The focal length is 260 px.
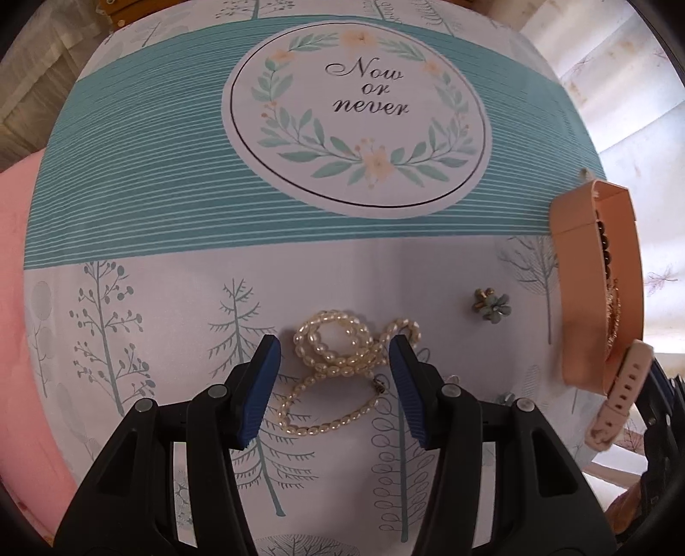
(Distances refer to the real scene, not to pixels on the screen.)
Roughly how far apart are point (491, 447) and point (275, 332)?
0.179 m

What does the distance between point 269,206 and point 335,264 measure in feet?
0.159

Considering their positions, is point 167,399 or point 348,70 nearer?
point 167,399

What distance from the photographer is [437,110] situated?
0.523 ft

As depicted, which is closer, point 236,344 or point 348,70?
point 236,344

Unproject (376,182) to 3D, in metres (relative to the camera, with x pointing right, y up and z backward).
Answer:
(0.024, 0.050, -0.147)

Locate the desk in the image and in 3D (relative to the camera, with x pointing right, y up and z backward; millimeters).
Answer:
[300, 265], at (-18, 1, -137)

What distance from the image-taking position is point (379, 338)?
136mm

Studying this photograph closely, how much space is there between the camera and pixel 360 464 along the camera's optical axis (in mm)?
127

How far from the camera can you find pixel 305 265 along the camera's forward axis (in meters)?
0.137

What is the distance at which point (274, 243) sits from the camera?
137 mm

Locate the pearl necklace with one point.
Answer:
(338, 363)

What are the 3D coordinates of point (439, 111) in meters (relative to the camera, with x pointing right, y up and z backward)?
(0.078, 0.117, -0.160)

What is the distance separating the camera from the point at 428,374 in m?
0.086

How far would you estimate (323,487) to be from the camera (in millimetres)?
122

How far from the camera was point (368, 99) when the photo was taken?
154 mm

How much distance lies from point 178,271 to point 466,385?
0.185 metres
